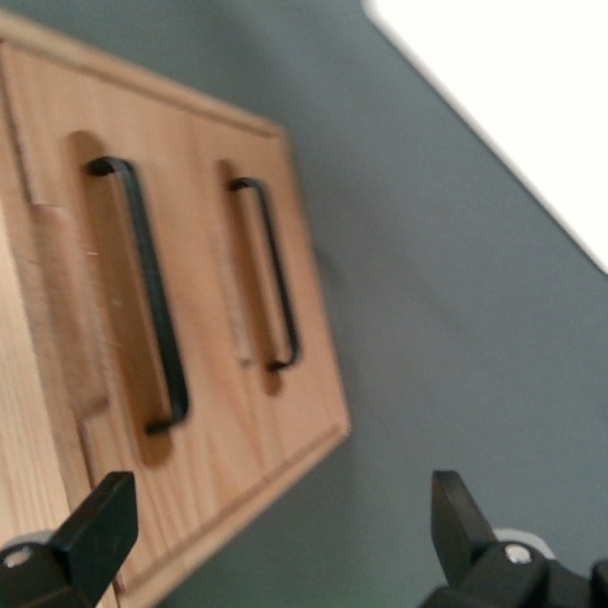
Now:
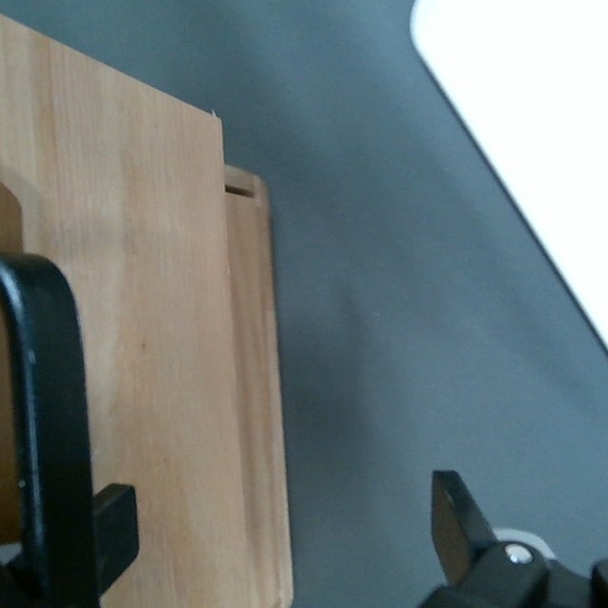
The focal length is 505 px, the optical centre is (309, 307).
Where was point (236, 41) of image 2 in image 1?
[249, 31]
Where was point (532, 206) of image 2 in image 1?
[475, 109]
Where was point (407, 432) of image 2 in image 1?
[415, 284]
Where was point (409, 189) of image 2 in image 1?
[391, 114]
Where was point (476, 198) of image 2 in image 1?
[438, 112]
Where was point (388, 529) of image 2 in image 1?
[411, 357]
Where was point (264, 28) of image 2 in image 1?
[269, 18]
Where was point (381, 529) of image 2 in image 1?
[406, 358]
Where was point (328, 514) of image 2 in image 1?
[367, 360]
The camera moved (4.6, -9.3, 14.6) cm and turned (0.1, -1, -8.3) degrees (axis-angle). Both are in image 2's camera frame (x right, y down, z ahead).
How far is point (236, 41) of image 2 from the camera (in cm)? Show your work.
In image 1: (249, 31)
Lens distortion: small
Without the rotation = (249, 31) rotated by (-0.1, 1, 8.3) degrees = (298, 27)
Parallax in x = 298 − 236 = 62 px
Pixels from centre = 298 − 309 = -11 px
Depth = (focal length × move right − pixels from centre × move ahead) / parallax = (505 × 4.6 − (-11) × 14.6) / 62 = (2323 − (-160.6)) / 62 = 2483.6 / 62 = 40.1 cm
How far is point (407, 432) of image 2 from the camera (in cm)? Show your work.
In image 1: (415, 284)
Lens distortion: small
Without the rotation = (415, 284) rotated by (-0.1, 1, 8.3) degrees = (426, 301)
Parallax in y = 301 − 432 = -131 px
Pixels from centre = 301 − 307 = -6 px
Depth = (focal length × move down − pixels from centre × move ahead) / parallax = (505 × (-9.3) − (-6) × 14.6) / (-131) = (-4696.5 − (-87.6)) / (-131) = -4608.9 / (-131) = 35.2 cm
